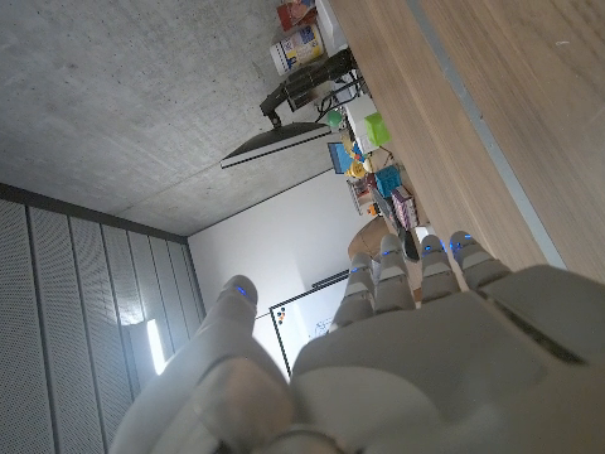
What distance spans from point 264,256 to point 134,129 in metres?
1.274

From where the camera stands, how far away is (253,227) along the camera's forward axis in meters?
2.409

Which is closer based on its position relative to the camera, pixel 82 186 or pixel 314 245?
pixel 82 186

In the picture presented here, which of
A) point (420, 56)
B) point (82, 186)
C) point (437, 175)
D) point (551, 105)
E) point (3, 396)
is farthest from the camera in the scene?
point (82, 186)

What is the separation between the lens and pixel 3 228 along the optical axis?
1.265 m

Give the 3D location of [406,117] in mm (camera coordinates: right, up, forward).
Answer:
(165, 158, 446)

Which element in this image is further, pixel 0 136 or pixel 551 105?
pixel 0 136

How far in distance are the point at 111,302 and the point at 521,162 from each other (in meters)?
1.928

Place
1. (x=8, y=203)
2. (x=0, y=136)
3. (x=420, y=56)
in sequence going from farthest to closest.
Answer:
(x=8, y=203) > (x=0, y=136) > (x=420, y=56)

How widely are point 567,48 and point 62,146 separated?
166.7 cm

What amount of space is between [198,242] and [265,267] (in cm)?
67.0

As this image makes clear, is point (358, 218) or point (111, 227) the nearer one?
point (111, 227)

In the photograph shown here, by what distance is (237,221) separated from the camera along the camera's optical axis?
245.7 cm

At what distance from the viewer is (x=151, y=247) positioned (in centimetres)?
207.9

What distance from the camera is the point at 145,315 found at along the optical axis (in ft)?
5.900

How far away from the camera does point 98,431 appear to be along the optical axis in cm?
129.2

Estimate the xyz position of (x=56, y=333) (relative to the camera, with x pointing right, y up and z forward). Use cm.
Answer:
(-112.8, -45.2, 129.3)

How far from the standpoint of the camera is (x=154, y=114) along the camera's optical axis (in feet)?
4.265

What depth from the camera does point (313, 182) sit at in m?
2.365

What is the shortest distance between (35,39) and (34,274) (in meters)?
0.926

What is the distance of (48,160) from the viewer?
131.4cm

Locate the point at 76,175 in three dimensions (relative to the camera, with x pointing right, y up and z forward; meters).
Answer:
(-1.139, 0.233, 1.455)
